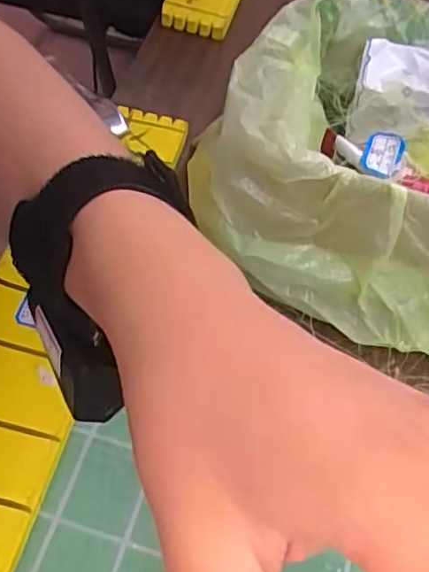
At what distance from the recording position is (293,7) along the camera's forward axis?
382mm

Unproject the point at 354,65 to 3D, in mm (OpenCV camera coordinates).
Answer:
(86, -135, 379)

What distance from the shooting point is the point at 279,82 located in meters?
0.354

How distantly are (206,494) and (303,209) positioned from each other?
0.230 m

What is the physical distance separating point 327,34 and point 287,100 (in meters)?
0.077

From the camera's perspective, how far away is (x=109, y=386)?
0.809 ft

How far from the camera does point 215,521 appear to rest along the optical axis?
14.1 centimetres

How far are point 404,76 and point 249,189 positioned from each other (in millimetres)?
120

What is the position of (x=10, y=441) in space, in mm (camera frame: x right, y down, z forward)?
(-110, 84, 326)

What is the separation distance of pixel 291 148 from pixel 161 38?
28.6 centimetres

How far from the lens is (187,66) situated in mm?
519

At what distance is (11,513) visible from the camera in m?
0.305

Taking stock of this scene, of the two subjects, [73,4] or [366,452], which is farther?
[73,4]

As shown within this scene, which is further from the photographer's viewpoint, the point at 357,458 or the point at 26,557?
the point at 26,557

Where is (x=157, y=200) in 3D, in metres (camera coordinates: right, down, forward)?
(-0.020, -0.030, 0.215)

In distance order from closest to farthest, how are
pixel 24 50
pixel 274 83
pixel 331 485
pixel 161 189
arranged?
pixel 331 485 → pixel 161 189 → pixel 24 50 → pixel 274 83

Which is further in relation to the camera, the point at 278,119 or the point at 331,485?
the point at 278,119

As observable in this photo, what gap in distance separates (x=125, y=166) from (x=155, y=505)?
0.399 feet

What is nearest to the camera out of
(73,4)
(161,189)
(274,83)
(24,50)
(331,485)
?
(331,485)

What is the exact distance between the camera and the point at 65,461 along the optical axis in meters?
0.333

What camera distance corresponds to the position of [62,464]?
13.05 inches

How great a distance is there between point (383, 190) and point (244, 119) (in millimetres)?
86

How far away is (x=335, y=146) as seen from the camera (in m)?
0.354
